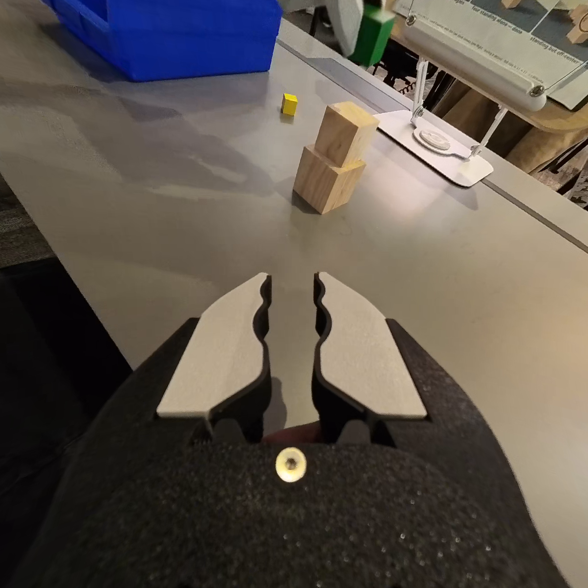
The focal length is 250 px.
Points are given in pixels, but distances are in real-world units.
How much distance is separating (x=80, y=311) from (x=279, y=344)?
24.7cm

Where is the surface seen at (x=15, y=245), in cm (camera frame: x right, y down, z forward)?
(-103.3, -17.9, 91.6)

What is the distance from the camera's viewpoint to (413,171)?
1.311 ft

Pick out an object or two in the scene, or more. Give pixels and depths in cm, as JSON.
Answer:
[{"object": "small yellow cube", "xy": [289, 104], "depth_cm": 38.4}, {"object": "blue bin", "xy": [171, 35], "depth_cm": 32.3}, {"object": "green cube", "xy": [370, 38], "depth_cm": 17.8}, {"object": "smaller plain wooden cube", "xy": [345, 135], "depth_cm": 22.9}, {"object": "table", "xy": [159, 206], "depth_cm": 23.0}]

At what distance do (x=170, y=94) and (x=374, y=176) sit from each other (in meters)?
0.309

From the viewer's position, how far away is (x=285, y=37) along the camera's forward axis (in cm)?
62.0

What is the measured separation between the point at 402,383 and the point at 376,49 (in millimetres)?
238

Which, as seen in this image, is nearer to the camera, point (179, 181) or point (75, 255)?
point (75, 255)

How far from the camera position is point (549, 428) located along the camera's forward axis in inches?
8.09

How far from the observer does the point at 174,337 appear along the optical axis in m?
0.084

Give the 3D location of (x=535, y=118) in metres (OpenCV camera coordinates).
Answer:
(0.298, -0.217, 0.305)

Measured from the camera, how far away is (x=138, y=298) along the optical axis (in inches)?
7.09

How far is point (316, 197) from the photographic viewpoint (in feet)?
0.901

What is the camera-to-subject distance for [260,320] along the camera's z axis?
97 millimetres

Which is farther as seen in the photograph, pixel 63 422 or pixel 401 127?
pixel 401 127

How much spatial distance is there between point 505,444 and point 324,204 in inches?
10.32

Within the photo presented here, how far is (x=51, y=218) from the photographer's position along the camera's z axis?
0.197m

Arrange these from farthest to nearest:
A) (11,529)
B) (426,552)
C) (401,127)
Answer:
(401,127), (11,529), (426,552)
